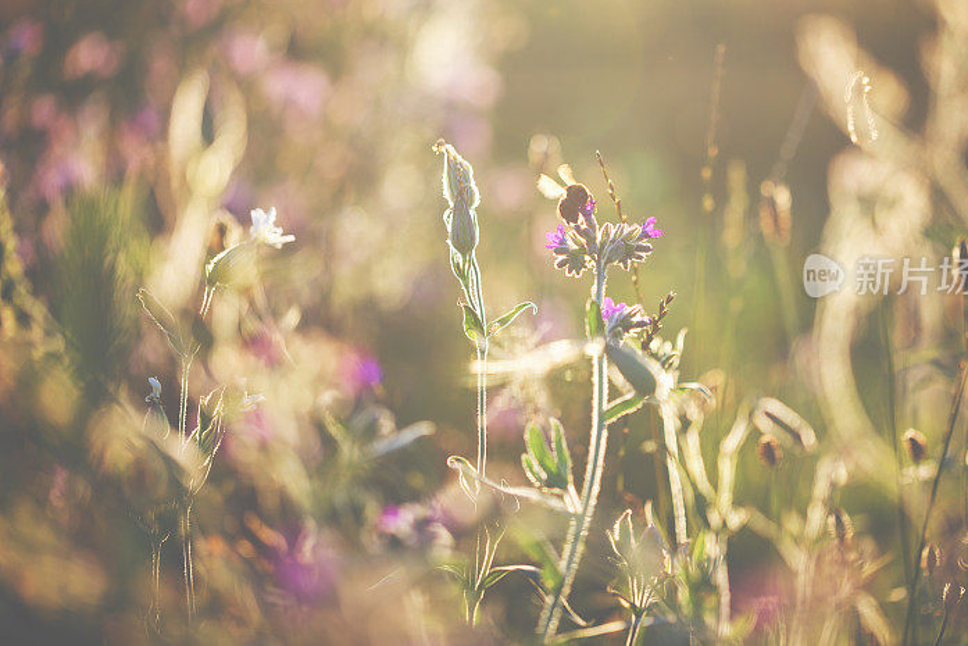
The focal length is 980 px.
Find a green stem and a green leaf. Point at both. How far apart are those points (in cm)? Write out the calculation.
Green stem: pixel (586, 492), depth ~ 25.8 cm
Green leaf: pixel (547, 457), depth ~ 26.7 cm
Gap in the image plane ~ 1.3 cm
Depth gap = 26.7 - 25.8 = 0.9 cm
Straight-line distance = sqrt(gap in the image plane**2 + depth gap**2) = sqrt(1.3**2 + 0.9**2) = 1.6 cm
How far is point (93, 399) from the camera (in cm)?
26.6
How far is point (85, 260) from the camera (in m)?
0.28
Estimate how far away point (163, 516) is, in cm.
28.3
